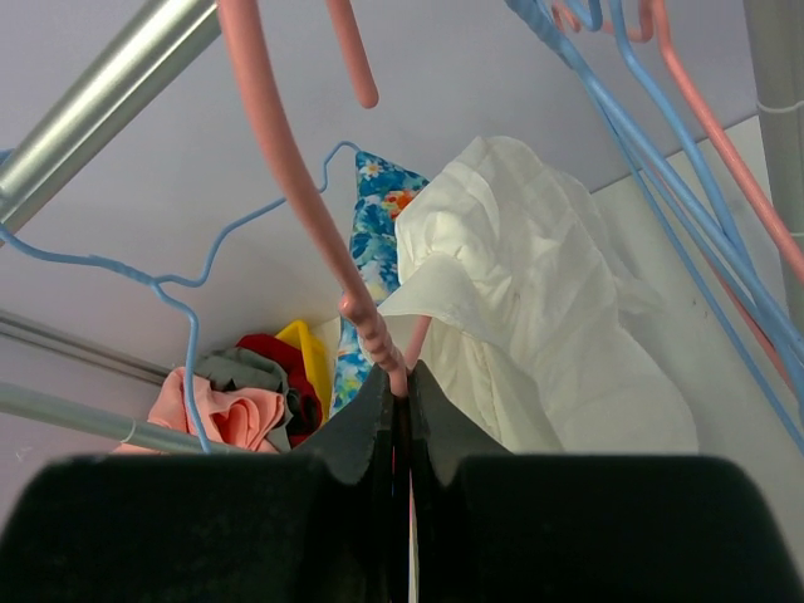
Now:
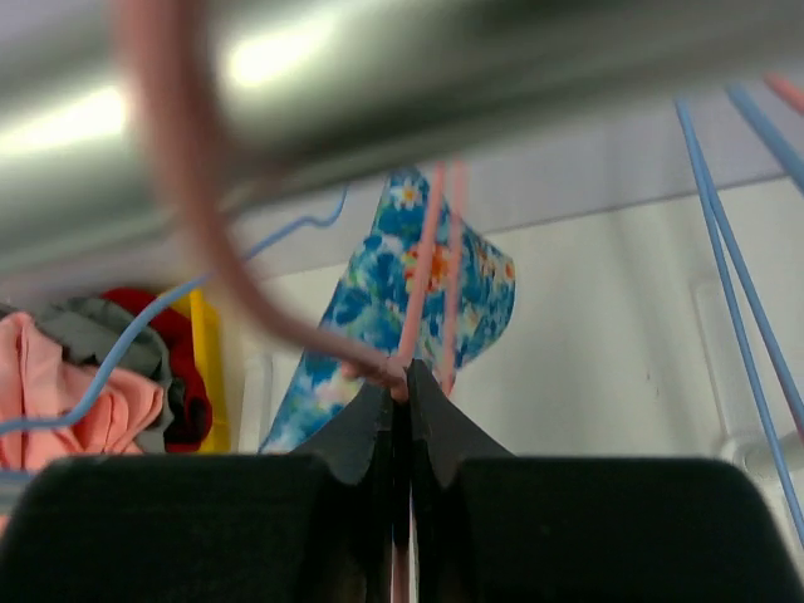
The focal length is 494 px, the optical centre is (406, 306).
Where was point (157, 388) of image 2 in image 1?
[278, 396]
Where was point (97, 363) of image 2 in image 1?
[235, 387]
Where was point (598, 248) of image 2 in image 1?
[627, 207]
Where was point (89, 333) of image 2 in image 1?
[228, 367]
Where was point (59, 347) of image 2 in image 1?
[208, 381]
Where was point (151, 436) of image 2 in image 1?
[277, 432]
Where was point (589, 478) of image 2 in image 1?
on the gripper
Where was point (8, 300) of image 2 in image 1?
[173, 365]
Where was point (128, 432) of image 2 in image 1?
[260, 433]
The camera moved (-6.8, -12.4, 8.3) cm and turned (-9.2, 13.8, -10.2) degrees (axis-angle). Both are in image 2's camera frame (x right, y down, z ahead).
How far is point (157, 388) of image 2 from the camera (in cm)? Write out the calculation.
In image 1: (278, 396)
Lens distortion: small
Without the rotation = (278, 396) rotated by (9.2, -13.8, 10.2) degrees = (134, 283)
Parallax in y = 283 − 388 = -105 px
Pixels from centre = 283 − 306 = -23 px
Depth = (focal length × move down − pixels from centre × move ahead) ÷ parallax = (494 × (-12.4) − (-23) × 8.3) ÷ (-105) = (-6125.6 − (-190.9)) ÷ (-105) = -5934.7 ÷ (-105) = 56.5 cm
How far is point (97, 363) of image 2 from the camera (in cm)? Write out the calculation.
In image 1: (235, 387)
Lens distortion: small
Without the rotation = (235, 387) rotated by (9.2, -13.8, 10.2) degrees = (83, 266)
Parallax in y = 266 − 363 = -97 px
Pixels from centre = 266 − 306 = -40 px
Depth = (focal length × move down − pixels from centre × move ahead) ÷ parallax = (494 × (-12.4) − (-40) × 8.3) ÷ (-97) = (-6125.6 − (-332)) ÷ (-97) = -5793.6 ÷ (-97) = 59.7 cm
